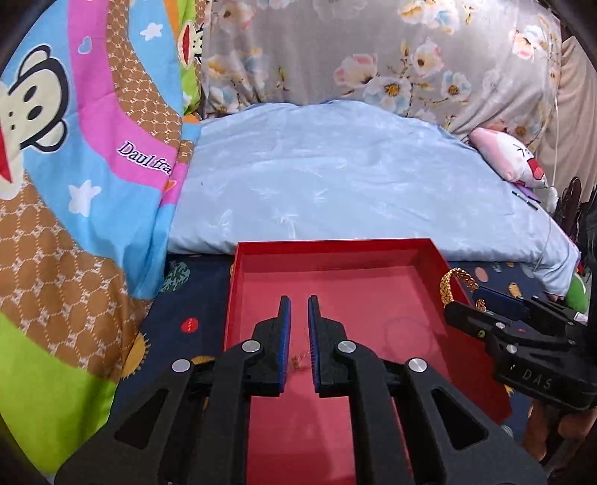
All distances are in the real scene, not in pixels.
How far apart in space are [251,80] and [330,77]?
1.061 feet

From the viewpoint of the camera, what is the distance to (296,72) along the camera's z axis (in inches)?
29.28

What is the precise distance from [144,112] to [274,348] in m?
0.490

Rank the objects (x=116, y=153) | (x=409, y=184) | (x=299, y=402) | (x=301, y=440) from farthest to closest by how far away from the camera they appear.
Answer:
(x=409, y=184), (x=116, y=153), (x=299, y=402), (x=301, y=440)

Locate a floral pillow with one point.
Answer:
[373,49]

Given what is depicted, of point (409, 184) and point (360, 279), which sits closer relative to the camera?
point (360, 279)

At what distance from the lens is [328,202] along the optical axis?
0.338m

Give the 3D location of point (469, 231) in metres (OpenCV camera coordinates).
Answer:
(0.293, -0.020, 0.314)

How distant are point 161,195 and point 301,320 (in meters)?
0.256

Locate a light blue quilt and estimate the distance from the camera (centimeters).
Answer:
(336, 175), 40.6 centimeters

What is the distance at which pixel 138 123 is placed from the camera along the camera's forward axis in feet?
1.030

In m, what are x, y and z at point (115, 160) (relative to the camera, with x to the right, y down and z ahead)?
(-0.297, -0.133, 0.265)

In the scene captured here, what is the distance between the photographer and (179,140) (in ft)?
1.262

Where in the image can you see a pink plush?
(511, 157)

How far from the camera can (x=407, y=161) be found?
52.2 centimetres

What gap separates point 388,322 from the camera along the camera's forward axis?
0.750 ft

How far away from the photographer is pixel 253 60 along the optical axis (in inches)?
27.17

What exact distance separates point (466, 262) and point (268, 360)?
36.4cm

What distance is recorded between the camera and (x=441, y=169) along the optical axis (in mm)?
536

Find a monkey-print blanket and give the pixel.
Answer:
(75,187)
